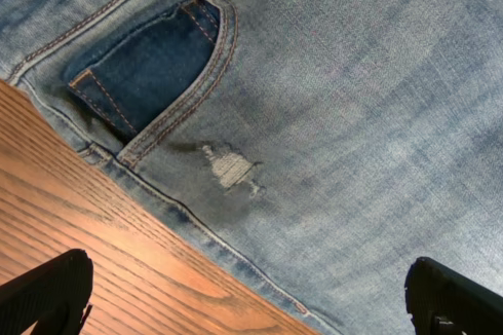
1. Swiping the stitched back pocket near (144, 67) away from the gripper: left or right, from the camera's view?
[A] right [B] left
B
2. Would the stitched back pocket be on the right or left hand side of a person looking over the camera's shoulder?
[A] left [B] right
A
